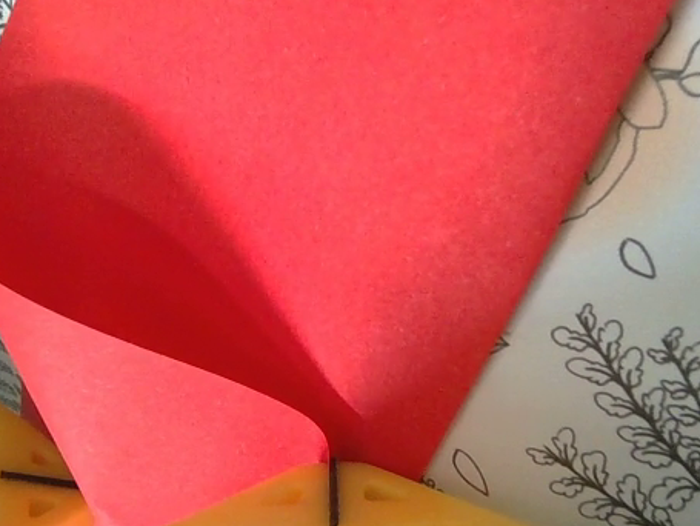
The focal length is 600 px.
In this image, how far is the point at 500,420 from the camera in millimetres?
78

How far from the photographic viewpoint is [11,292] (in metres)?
0.109

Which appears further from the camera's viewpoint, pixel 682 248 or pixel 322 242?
pixel 322 242

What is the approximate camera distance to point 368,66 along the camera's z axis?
72mm

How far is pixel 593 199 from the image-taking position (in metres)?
0.065

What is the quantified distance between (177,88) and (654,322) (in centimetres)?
7.0

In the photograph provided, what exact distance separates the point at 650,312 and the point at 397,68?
0.127 feet

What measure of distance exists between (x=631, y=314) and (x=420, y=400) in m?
0.030

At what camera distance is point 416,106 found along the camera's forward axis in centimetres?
7.0

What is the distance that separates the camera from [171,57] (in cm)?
8.7

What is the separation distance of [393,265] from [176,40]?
45 mm

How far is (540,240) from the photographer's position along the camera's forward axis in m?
0.068

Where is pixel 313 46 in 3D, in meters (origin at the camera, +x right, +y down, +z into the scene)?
(-0.005, -0.027, 0.075)

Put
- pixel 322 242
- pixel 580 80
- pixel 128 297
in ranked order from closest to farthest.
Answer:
pixel 580 80
pixel 322 242
pixel 128 297

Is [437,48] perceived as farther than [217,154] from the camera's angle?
No

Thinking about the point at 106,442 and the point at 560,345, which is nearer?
the point at 560,345

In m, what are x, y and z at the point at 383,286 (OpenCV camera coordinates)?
(0.004, 0.003, 0.080)

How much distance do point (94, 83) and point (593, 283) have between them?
0.080 meters

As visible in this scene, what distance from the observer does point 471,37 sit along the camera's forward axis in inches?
2.55

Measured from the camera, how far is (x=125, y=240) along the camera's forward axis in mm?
102

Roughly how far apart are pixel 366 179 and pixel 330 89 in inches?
0.48

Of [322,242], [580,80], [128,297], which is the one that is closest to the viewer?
[580,80]

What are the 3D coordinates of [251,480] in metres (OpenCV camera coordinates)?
(-0.017, 0.037, 0.101)
